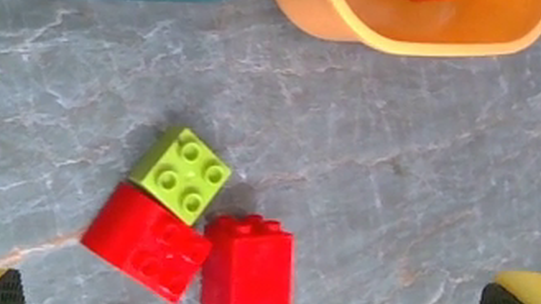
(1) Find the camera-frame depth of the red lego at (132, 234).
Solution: Approx. 10.9 inches.
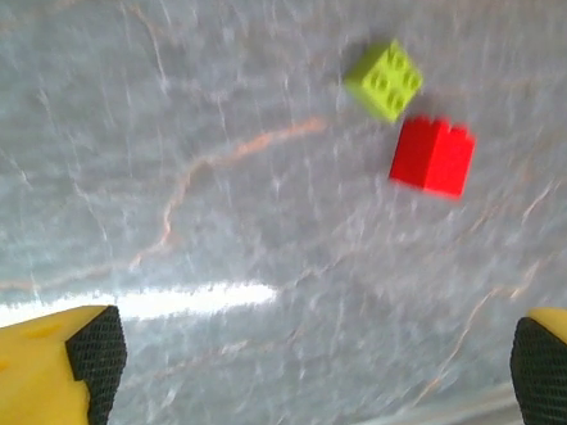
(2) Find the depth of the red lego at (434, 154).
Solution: Approx. 11.1 inches.
